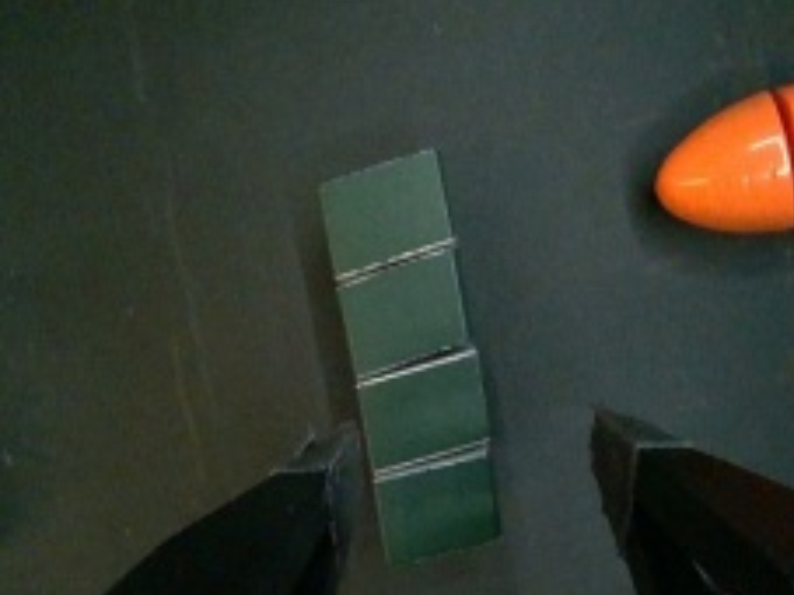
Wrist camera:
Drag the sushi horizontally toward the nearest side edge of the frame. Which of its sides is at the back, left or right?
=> left
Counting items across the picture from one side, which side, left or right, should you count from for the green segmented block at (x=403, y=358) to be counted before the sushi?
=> left
